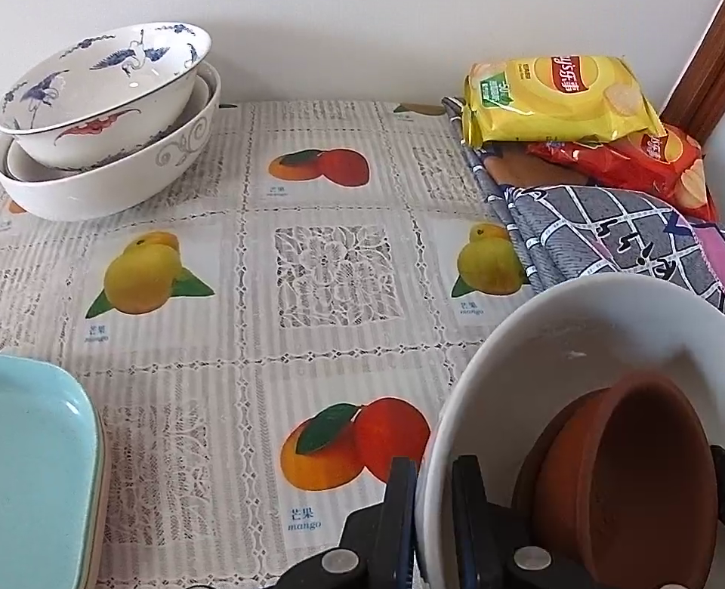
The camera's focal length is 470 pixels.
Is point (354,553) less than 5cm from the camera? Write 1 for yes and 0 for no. 0
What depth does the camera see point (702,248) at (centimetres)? ~33cm
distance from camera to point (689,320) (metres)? ~0.11m
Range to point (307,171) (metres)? ~0.38m
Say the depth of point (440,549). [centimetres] ~8cm
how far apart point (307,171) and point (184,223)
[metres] ~0.11m
